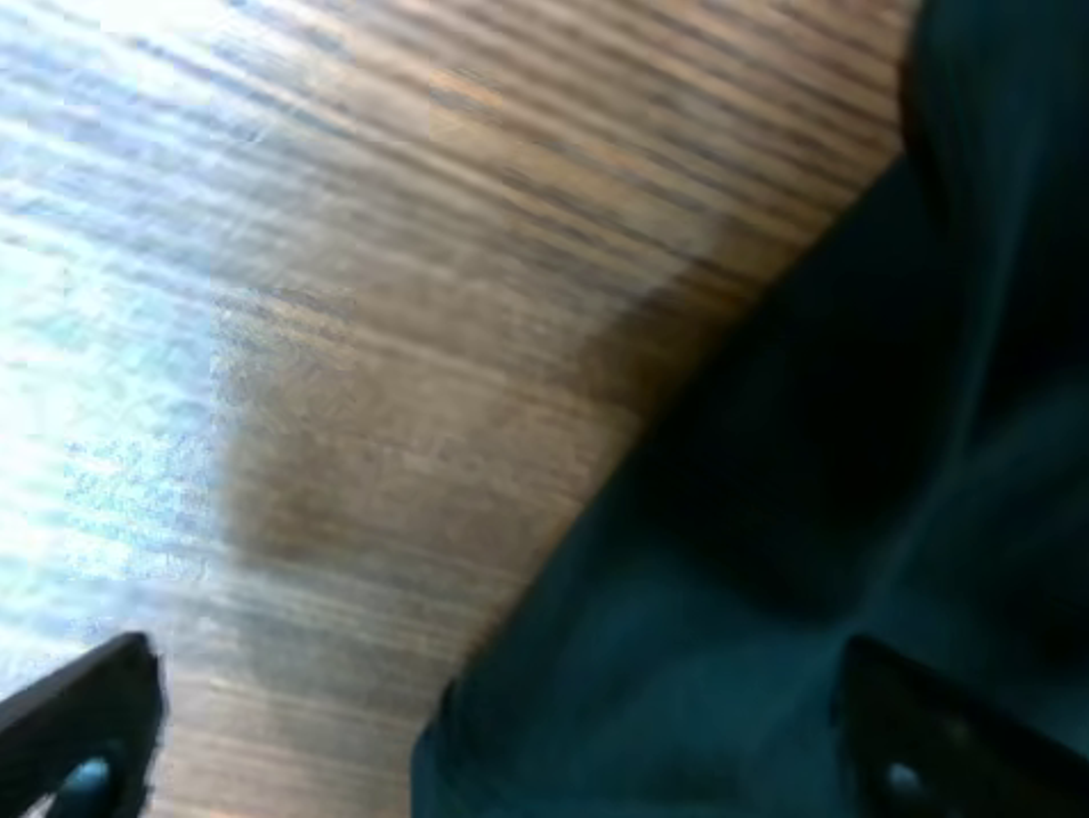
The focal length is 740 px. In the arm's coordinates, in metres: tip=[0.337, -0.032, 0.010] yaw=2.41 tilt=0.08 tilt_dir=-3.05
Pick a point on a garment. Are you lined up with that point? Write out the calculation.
Garment: at (925, 476)
Spot straight below the gripper: (489, 566)
Error right in the picture ≈ 0.065 m
Error up in the picture ≈ 0.016 m
Picture right, in the arm's axes = (cos(yaw), sin(yaw)) = (cos(2.41), sin(2.41)) = (-0.744, 0.668)
Picture up, in the arm's axes = (-sin(yaw), cos(yaw)) = (-0.668, -0.744)
Move = error right × picture right + error up × picture up = 0.065 × (-0.744, 0.668) + 0.016 × (-0.668, -0.744) = (-0.059, 0.032) m
Goal = tip + move = (0.337, -0.032) + (-0.059, 0.032) = (0.278, 0.000) m
Length of the move = √((-0.059)² + 0.032²) = 0.067 m
Lined up (within 0.02 m)? 0.067 ≥ 0.02, so no
